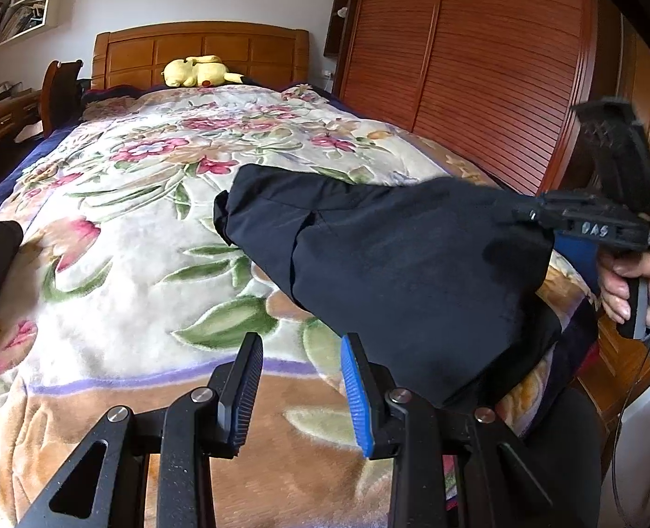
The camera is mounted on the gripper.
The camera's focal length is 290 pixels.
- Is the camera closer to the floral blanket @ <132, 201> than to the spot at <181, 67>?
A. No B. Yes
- B
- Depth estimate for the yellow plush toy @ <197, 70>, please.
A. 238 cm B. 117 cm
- B
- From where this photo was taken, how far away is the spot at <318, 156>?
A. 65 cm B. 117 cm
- A
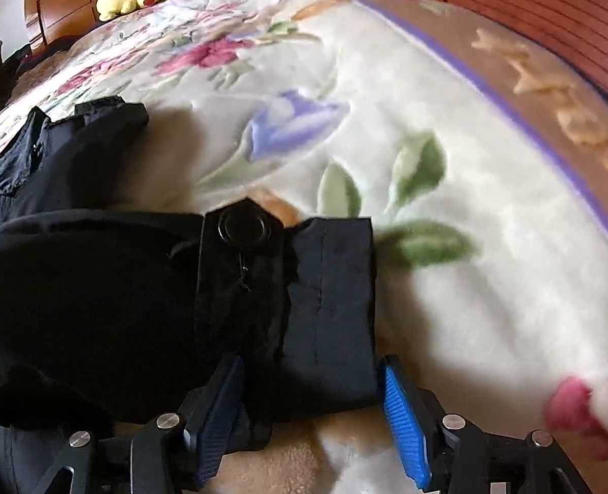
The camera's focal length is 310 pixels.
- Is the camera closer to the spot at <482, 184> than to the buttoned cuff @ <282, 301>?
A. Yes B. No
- B
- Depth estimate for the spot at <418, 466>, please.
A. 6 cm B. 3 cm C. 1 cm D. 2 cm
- A
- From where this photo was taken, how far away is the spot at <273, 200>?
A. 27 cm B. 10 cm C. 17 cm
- C
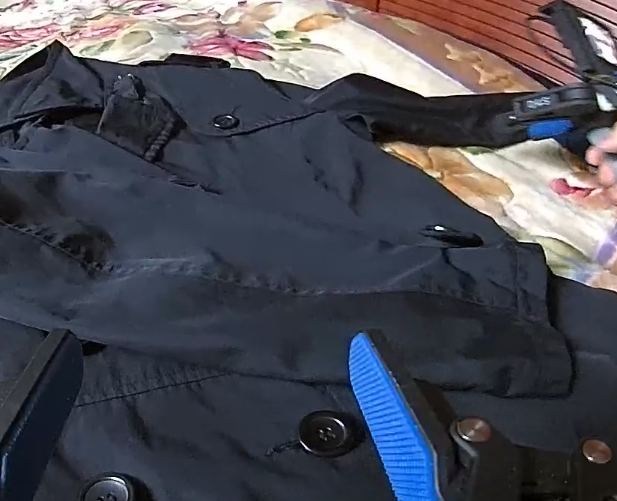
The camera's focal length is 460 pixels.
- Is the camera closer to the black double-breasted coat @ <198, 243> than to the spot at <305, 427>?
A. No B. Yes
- A
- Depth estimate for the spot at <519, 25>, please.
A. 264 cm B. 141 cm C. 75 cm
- C
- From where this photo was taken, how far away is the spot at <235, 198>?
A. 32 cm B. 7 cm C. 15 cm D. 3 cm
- A
